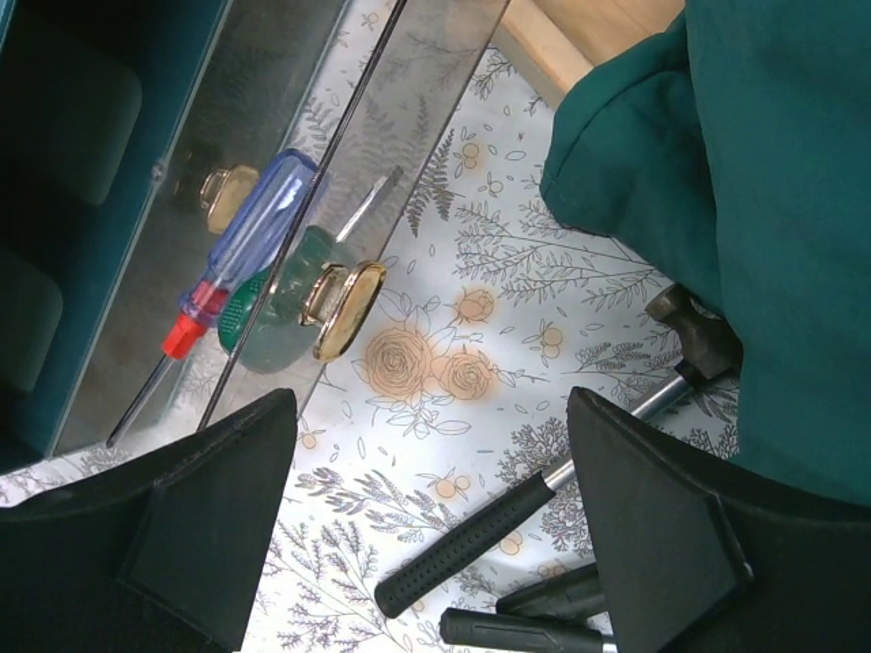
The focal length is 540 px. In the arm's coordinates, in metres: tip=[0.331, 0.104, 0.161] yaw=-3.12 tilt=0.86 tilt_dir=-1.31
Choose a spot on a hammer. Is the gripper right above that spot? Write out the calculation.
Hammer: pixel (712, 350)
Where the gripper would land: (507, 355)
Gap right in the picture ≈ 0.098 m
Gap up in the picture ≈ 0.006 m
Picture right, in the arm's axes = (cos(yaw), sin(yaw)) = (cos(-3.12), sin(-3.12)) = (-1.000, -0.022)
Picture up, in the arm's axes = (-sin(yaw), cos(yaw)) = (0.022, -1.000)
Move = gap right × picture right + gap up × picture up = 0.098 × (-1.000, -0.022) + 0.006 × (0.022, -1.000) = (-0.098, -0.008) m
New position = tip + move = (0.331, 0.104) + (-0.098, -0.008) = (0.233, 0.096) m
Distance to move = √((-0.098)² + (-0.008)²) = 0.098 m
Lined up (within 0.02 m)? 0.098 ≥ 0.02, so no
